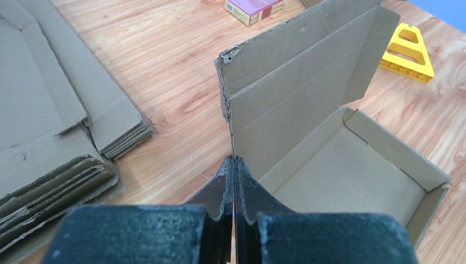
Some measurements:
How wide do my fingers need to spread to hold the cardboard strip located at 410,161? A rough figure will do. Write numbers in words.
one inch
Camera-to-cardboard strip located at 410,161 range? A rough figure will do. Write numbers in words.
eleven inches
Between the box located at 334,166 and the yellow plastic triangle, which is nearer the lens?
the box
